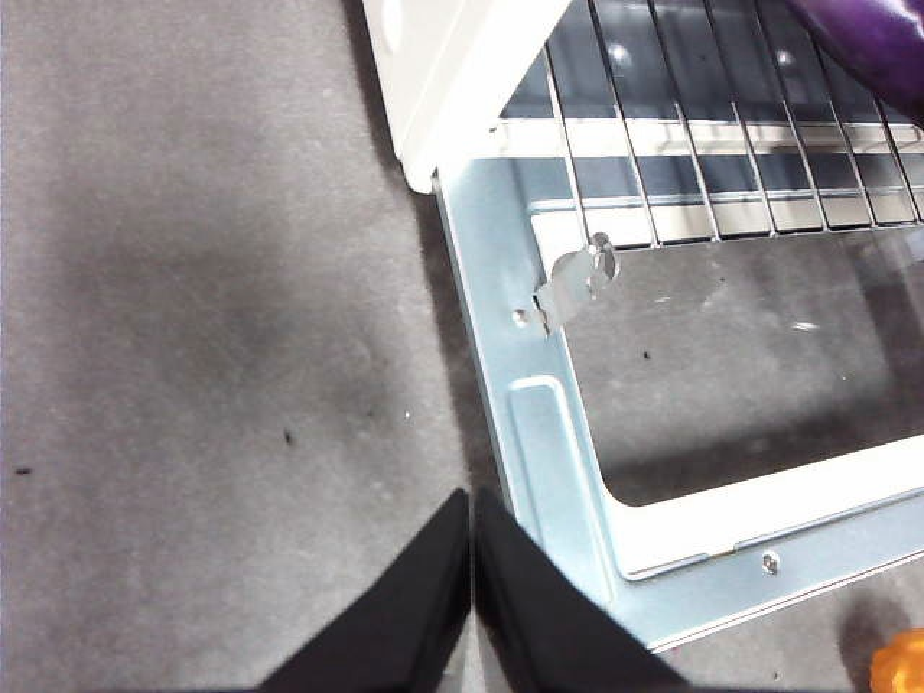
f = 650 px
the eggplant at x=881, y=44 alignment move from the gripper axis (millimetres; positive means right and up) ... [158, 92]
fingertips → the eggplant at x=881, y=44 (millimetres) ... 253
